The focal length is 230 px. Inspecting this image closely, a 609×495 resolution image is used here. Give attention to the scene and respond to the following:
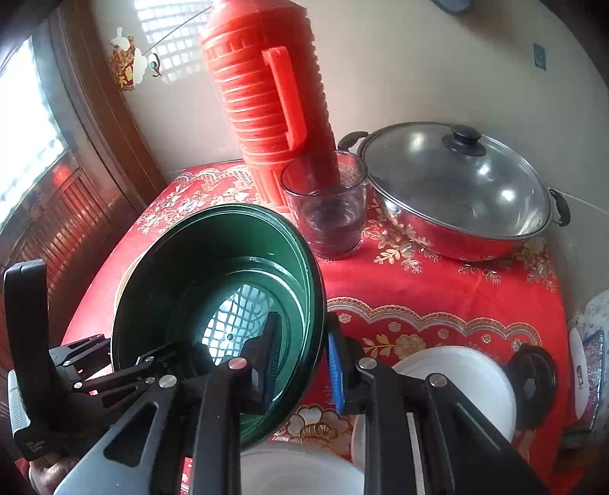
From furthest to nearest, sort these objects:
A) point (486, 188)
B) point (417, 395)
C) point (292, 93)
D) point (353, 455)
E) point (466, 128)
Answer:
point (486, 188)
point (466, 128)
point (292, 93)
point (353, 455)
point (417, 395)

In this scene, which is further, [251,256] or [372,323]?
[372,323]

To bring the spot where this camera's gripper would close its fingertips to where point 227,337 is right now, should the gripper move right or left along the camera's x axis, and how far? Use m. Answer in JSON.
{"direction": "left", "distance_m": 0.062}

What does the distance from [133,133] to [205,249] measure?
0.691m

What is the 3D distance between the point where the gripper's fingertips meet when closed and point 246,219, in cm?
8.9

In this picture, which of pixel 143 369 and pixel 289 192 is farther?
pixel 289 192

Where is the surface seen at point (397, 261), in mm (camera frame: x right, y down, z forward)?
(111, 4, 257)

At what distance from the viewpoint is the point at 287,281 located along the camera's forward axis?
0.592ft

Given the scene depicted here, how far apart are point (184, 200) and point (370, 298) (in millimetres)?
447

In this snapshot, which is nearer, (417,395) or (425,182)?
(417,395)

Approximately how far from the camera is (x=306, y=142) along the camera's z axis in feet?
0.764

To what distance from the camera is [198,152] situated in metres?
0.558

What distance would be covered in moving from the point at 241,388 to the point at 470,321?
0.226 meters

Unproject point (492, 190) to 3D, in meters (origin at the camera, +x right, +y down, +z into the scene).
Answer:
(0.270, -0.095, 0.242)

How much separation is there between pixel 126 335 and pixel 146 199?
2.303ft

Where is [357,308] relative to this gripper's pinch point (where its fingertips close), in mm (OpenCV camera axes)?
(56, 16, 104)

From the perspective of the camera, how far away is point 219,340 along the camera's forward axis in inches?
6.94

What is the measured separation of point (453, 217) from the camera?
27.1cm

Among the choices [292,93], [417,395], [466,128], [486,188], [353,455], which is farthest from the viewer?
[486,188]

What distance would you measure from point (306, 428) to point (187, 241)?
19.6cm

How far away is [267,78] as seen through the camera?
0.174 m

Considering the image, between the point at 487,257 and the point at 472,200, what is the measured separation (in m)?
0.118

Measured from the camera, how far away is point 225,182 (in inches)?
18.40

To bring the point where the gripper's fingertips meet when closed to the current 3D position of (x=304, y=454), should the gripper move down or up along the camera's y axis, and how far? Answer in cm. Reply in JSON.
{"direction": "down", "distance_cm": 10.0}

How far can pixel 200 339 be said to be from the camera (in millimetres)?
179

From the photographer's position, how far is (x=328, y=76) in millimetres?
318

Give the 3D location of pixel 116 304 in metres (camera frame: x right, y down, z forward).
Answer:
(-0.332, 0.084, 0.316)
